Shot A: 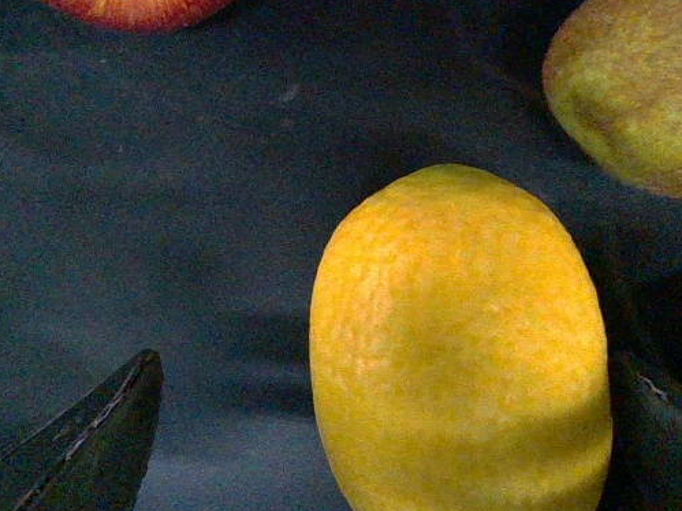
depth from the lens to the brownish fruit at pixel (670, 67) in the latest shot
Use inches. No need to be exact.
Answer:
4
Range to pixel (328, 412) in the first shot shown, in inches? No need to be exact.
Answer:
4
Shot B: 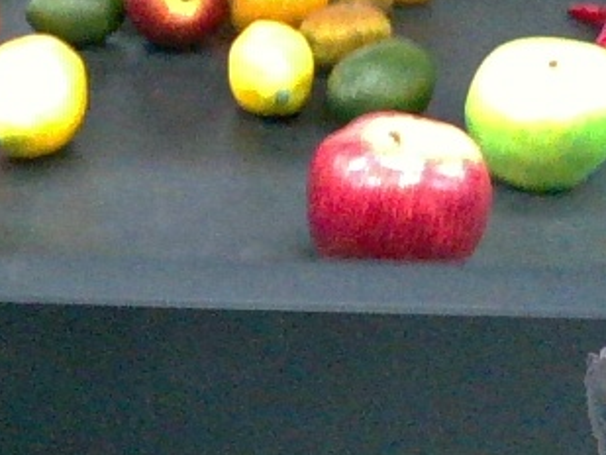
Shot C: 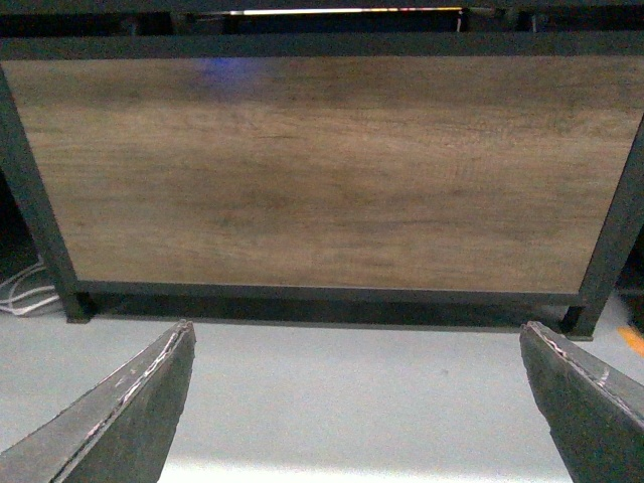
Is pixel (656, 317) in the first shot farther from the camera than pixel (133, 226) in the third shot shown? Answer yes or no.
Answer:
no
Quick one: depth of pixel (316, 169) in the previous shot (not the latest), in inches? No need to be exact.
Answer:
14
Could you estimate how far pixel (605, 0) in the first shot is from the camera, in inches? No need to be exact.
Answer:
4
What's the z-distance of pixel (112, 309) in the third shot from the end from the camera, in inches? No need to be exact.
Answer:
6
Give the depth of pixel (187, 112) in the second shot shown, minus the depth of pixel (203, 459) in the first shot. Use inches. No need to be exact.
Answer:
15
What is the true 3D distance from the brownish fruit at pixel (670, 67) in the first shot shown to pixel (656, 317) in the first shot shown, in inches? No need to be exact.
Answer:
3
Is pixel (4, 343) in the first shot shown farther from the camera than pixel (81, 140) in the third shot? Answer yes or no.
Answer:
no
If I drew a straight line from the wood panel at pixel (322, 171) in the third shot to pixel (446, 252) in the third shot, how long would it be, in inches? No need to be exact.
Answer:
10
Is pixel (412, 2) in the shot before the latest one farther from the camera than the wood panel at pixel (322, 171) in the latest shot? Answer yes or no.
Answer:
yes
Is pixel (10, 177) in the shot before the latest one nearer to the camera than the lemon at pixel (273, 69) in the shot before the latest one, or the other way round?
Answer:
pixel (10, 177) in the shot before the latest one
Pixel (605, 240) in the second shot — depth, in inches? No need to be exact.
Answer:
17
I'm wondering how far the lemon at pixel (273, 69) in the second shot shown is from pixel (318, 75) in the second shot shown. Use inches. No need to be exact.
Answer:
3
